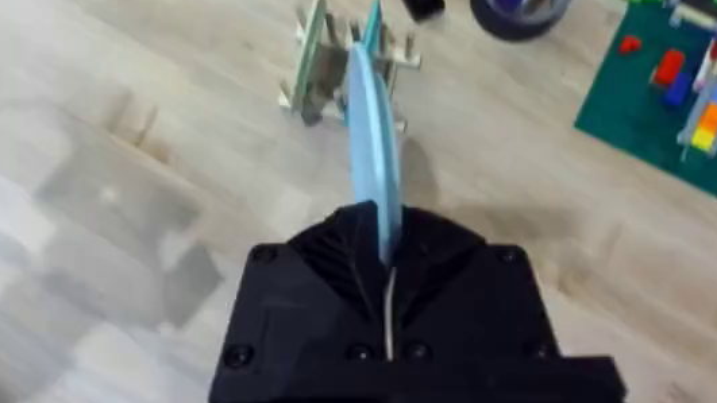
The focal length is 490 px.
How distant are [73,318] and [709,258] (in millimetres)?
622

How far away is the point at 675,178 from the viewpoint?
1.561ft

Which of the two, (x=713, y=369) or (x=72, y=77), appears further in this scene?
(x=72, y=77)

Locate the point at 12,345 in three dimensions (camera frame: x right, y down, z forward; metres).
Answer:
(-0.331, 0.138, 0.497)

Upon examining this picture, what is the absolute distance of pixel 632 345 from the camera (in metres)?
0.469

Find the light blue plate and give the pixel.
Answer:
(377,146)

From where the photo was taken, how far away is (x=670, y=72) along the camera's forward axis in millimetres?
458

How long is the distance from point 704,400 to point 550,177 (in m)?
0.256

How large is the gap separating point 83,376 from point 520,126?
19.29 inches

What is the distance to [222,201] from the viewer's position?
49.6 centimetres

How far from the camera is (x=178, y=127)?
502mm

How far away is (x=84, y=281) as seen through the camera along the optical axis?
19.60 inches

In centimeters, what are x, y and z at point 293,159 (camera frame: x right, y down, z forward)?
(-6.4, -4.2, 49.5)

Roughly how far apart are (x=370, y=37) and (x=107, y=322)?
0.370 metres

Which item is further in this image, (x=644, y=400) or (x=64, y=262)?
(x=64, y=262)

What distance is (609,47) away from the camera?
1.589 ft

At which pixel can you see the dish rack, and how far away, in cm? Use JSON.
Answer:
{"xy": [407, 61], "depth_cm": 48.1}

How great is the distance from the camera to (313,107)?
1.577 feet

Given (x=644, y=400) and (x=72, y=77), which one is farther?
(x=72, y=77)
